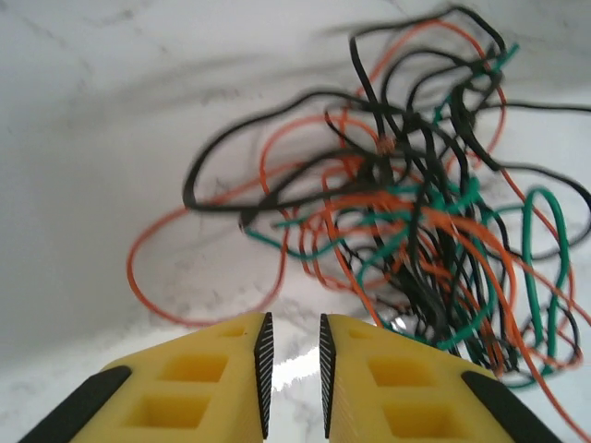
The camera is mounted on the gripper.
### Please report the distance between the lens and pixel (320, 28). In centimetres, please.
14.9

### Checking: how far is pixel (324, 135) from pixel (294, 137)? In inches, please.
0.5

